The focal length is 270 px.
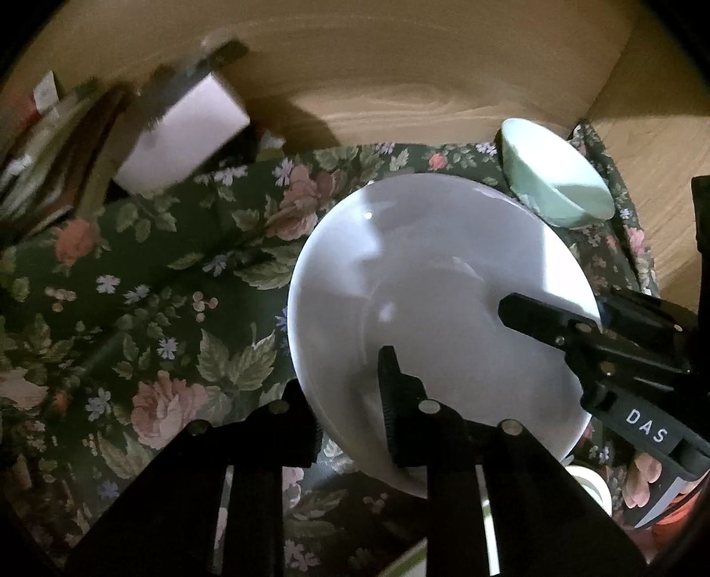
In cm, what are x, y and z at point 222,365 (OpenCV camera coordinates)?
(-7.1, 4.3, 13.0)

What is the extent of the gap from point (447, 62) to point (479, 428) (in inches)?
9.65

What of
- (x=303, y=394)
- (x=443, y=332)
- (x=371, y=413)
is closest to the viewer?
(x=303, y=394)

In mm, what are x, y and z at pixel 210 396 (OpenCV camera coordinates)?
(-77, 59, 122)

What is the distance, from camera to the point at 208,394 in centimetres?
12.2

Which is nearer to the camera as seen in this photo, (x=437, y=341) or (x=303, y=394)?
(x=303, y=394)

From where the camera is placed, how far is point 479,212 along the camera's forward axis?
5.21 inches

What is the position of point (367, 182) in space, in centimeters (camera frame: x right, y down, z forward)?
(1.0, -8.2, 20.4)

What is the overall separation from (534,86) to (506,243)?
0.225 metres

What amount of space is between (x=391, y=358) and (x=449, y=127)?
23.3cm

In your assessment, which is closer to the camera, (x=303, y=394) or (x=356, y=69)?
(x=303, y=394)

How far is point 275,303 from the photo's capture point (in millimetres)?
146

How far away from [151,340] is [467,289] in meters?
0.188

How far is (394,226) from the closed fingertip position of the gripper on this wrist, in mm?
68

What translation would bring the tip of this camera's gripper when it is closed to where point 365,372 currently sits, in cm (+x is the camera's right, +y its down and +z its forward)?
(0.5, 0.5, -1.1)

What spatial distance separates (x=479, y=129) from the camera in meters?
0.232

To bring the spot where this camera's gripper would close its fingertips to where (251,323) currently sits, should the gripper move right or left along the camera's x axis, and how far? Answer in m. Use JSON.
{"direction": "left", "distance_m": 0.056}

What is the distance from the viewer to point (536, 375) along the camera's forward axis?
11.3cm

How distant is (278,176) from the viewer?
128mm

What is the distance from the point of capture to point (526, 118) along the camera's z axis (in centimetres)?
22.7

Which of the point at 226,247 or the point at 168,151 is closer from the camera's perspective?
the point at 168,151

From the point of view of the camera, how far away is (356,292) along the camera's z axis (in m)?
0.129

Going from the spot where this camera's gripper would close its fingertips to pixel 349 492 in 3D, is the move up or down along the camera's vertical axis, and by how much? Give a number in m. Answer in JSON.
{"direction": "down", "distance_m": 0.071}

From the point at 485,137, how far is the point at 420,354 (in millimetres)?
254

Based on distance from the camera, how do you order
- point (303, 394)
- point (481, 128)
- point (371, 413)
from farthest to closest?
1. point (481, 128)
2. point (371, 413)
3. point (303, 394)

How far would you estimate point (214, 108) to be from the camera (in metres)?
0.090
